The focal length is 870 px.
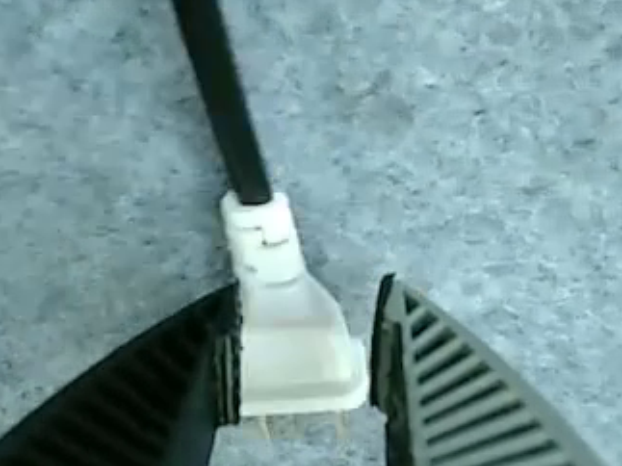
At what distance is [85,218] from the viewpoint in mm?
133

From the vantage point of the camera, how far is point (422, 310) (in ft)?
0.40

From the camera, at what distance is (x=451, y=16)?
0.11 m

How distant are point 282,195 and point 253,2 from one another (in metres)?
0.03

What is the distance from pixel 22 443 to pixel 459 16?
73 mm

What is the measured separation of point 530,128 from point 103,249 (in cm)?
6.7

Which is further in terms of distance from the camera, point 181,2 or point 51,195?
point 51,195

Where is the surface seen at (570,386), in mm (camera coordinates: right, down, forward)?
(44, 26, 152)

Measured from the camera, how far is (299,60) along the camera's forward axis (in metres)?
0.11

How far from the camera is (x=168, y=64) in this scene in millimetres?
115

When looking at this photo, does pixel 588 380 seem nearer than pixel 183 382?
No

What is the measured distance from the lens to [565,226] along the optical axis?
0.427 feet

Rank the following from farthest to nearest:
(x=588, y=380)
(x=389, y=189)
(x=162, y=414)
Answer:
(x=588, y=380) → (x=389, y=189) → (x=162, y=414)

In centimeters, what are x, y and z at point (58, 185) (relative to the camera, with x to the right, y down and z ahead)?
(-3.8, -0.7, 12.9)

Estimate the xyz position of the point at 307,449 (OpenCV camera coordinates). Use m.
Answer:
(-0.001, 0.041, 0.167)

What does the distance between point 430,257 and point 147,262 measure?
0.04 metres

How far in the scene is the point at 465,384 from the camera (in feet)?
0.35

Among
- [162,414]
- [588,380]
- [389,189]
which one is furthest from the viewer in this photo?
[588,380]

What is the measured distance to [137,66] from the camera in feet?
0.38

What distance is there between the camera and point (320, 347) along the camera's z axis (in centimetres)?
14.0
